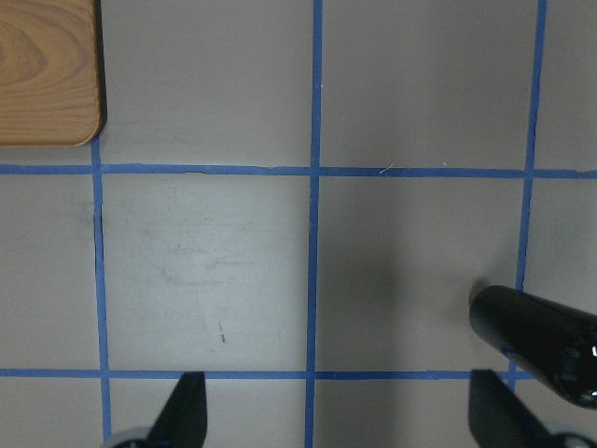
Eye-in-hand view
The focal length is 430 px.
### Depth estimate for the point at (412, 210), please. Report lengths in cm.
Roughly 48.7 centimetres.

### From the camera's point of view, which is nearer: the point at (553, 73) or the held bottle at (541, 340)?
The held bottle at (541, 340).

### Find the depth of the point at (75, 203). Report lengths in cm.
Roughly 48.0 centimetres.

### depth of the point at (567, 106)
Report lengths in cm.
Roughly 47.6 centimetres.

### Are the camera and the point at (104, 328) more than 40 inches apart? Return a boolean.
False

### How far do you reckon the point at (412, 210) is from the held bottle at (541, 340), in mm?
Roughly 188 millimetres.

